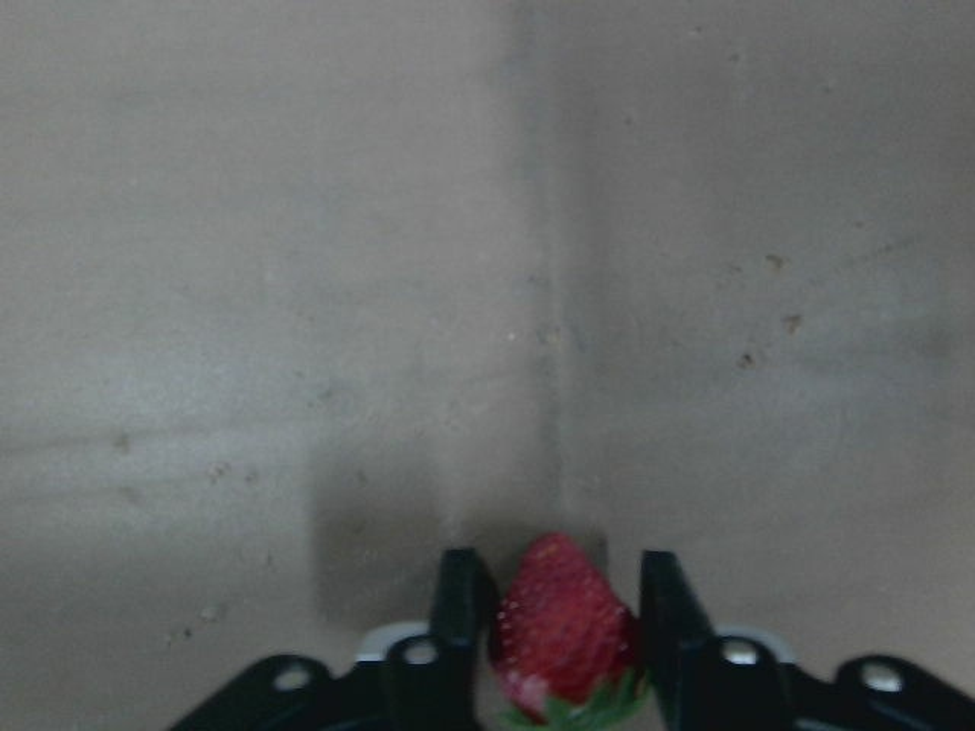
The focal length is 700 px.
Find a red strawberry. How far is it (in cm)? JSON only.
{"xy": [564, 638], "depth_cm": 13.6}
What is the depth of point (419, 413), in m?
0.153
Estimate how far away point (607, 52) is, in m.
0.155
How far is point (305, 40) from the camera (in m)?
0.144
